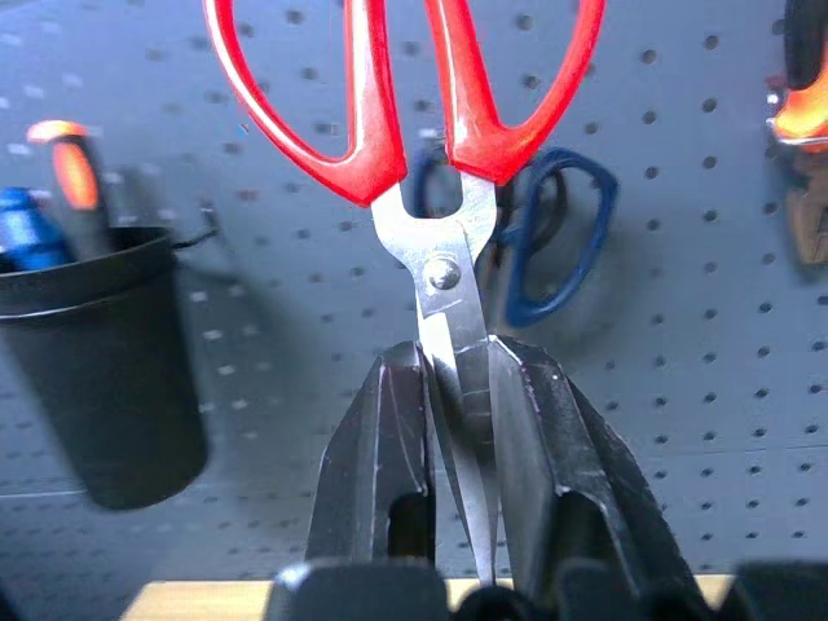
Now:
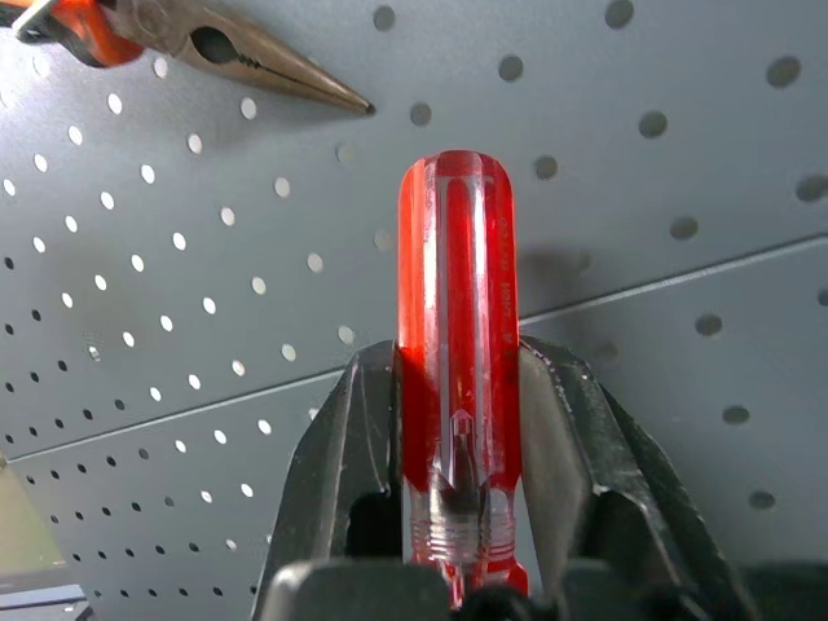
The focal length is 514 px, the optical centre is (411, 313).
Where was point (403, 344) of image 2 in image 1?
on the gripper
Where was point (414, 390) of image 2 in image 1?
on the gripper
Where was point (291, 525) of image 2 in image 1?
on the gripper
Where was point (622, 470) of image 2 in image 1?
on the gripper
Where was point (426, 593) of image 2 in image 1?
on the gripper
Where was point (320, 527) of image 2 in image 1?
on the gripper
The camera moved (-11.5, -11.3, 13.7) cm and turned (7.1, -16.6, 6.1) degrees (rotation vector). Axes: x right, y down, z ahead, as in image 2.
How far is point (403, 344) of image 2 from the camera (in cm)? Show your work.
In image 1: it moves with the camera, so can't triangulate
Estimated depth ≈ 9.8 cm
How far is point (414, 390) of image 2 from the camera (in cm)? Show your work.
In image 1: it moves with the camera, so can't triangulate
Estimated depth ≈ 9.4 cm
